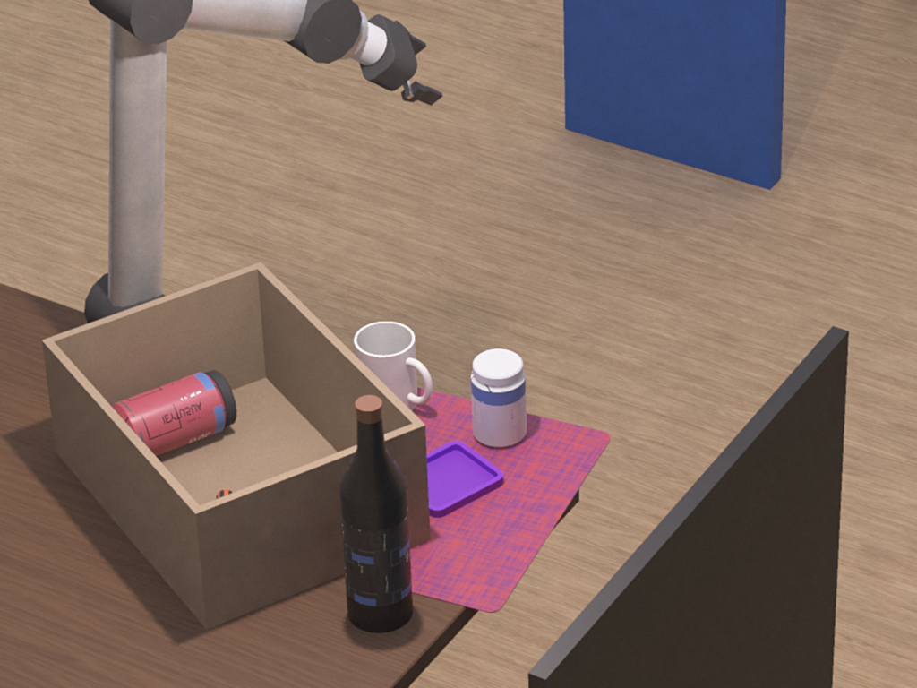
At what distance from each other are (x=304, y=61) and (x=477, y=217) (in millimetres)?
635

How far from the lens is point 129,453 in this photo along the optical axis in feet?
12.956

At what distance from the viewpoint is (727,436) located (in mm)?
5446

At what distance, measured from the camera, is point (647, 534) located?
5.251 meters

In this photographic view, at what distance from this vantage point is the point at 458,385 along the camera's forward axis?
5579 millimetres

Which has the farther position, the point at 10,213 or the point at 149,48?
the point at 10,213

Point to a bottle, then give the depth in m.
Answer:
(375,528), 3.813 m

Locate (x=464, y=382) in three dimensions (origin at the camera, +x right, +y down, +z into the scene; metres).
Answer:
(0.010, 0.064, 5.585)

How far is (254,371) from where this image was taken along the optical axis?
168.83 inches

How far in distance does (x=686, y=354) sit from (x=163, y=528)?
1856mm

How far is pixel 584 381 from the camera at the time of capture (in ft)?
18.303

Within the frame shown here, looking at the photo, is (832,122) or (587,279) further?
(832,122)

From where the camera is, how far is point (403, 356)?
4.184 m

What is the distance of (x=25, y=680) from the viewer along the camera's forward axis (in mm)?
3854

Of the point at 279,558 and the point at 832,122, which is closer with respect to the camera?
the point at 279,558

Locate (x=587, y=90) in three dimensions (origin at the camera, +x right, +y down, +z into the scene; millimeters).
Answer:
(233, -455, 6124)

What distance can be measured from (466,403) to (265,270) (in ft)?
0.991

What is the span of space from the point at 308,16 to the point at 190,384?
1.553 feet
